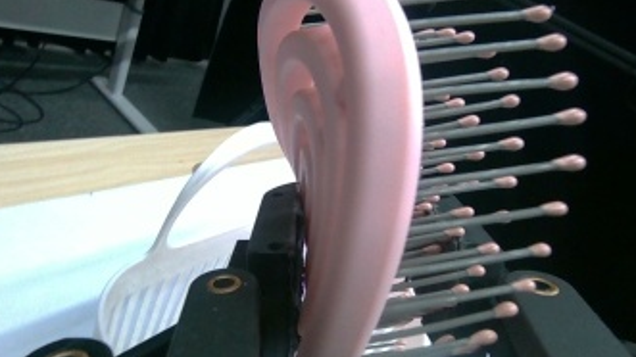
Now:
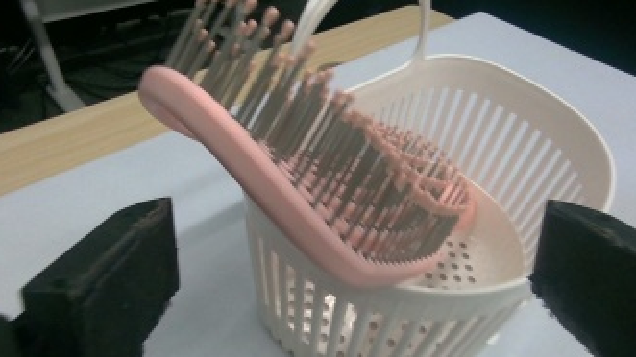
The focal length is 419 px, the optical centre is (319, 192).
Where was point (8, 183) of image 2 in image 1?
out of view
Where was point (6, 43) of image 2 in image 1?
out of view
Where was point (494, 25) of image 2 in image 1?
hidden
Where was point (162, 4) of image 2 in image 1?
[36, 35]
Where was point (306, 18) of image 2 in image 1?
[195, 174]
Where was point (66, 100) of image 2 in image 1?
out of view
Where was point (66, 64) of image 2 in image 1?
out of view
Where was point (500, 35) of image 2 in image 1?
hidden
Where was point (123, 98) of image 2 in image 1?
out of view
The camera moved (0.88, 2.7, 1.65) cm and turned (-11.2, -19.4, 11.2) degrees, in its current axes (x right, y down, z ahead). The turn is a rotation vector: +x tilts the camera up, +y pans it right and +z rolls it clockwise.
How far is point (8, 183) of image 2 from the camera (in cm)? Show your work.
Match in image 1: out of view, so can't triangulate
Depth ≈ 29.5 cm
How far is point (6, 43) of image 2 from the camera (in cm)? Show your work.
Match in image 1: out of view, so can't triangulate
Depth ≈ 150.4 cm
